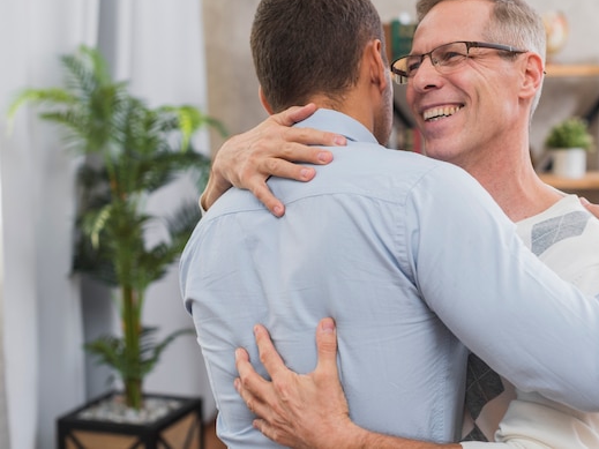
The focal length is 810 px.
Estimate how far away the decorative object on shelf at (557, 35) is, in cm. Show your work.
Edges: (545, 12), (550, 59)
Real size: about 20.5 cm
Size in the image = sqrt((550 - 545)^2 + (59 - 12)^2) = 47 px
Depth = focal length * real size / size in the image = 810 * 20.5 / 47 = 353.3 cm
